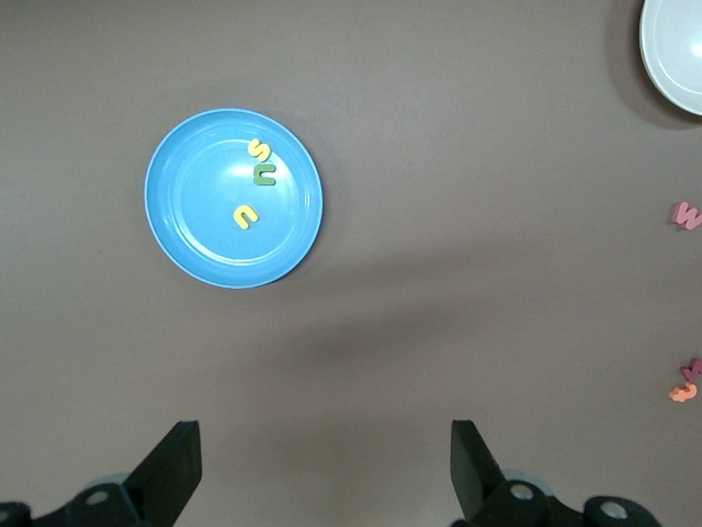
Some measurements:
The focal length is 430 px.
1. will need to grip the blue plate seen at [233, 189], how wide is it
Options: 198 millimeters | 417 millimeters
198 millimeters
